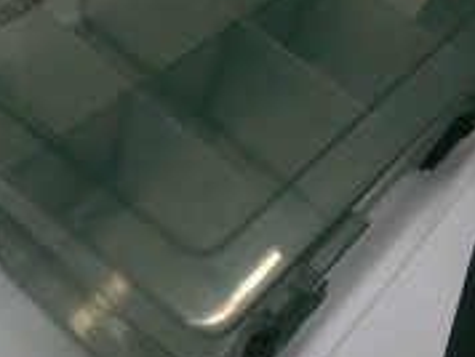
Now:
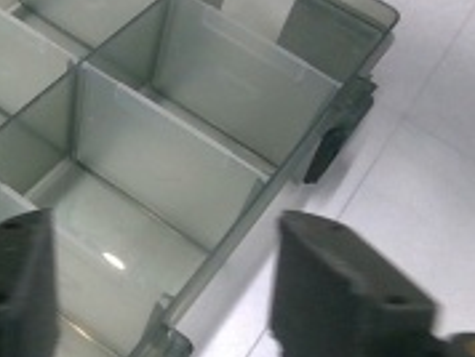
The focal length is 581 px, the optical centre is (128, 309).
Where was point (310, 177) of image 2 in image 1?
[427, 163]
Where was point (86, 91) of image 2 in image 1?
[238, 50]
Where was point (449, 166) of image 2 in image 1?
out of view
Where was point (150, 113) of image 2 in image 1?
[299, 71]
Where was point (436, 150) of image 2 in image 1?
out of view
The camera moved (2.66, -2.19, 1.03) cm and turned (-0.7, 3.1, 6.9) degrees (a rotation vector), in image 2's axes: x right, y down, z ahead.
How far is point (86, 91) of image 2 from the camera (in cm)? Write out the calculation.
Same point in image 1: (238, 50)
Lens distortion: small
Without the rotation = (238, 50) rotated by (0.7, -3.1, -6.9) degrees = (174, 34)
Shift in x = 174 - 86 = 88 px
Pixels from centre = 174 - 128 = 46 px
Depth = (focal length * move right - pixels from centre * move ahead) / shift = (581 * 2.66 - 46 * 1.03) / 88 = (1545.46 - 47.38) / 88 = 1498.08 / 88 = 17.0 cm
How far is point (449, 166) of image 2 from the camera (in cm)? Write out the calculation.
Same point in image 1: out of view, so can't triangulate
Estimated depth: about 22.9 cm
